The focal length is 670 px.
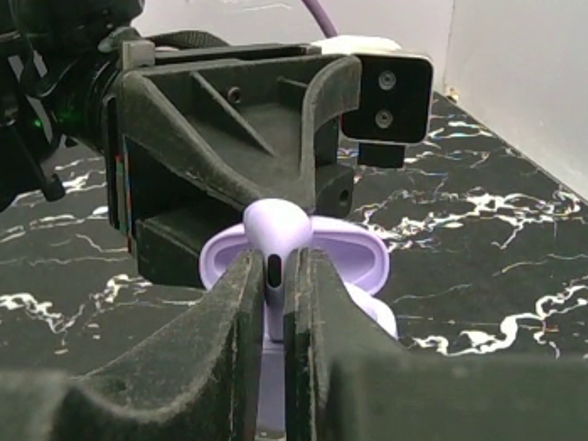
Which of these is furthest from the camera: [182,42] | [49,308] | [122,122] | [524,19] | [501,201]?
[524,19]

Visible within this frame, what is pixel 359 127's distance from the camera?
0.305m

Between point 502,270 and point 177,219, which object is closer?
point 177,219

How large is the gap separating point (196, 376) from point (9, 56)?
254 mm

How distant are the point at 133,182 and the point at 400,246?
0.355m

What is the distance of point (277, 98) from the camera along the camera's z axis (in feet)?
0.802

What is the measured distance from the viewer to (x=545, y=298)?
498 mm

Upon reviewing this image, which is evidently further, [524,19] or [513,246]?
[524,19]

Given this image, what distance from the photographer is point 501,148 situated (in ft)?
2.287

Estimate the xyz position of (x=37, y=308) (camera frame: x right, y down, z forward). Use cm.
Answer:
(-18.0, 6.2, 47.5)

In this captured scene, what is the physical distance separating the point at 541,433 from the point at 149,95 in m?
0.185

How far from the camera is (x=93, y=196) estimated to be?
0.598 meters

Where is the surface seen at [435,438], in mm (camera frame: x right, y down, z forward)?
(7, 10, 32)

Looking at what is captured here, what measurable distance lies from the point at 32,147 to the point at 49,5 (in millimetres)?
66

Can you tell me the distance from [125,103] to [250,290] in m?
0.117

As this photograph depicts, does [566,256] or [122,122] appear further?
[566,256]

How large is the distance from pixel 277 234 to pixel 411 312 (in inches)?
13.79

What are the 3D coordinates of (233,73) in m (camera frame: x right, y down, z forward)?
(-0.021, -0.052, 0.232)

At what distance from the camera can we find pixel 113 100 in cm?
22.4

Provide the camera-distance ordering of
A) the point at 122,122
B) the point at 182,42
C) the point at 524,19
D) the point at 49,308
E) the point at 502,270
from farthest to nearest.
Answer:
the point at 524,19, the point at 502,270, the point at 49,308, the point at 182,42, the point at 122,122

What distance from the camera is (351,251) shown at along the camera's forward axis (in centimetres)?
17.0

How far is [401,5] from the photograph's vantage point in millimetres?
777

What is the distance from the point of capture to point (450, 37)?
81.9cm
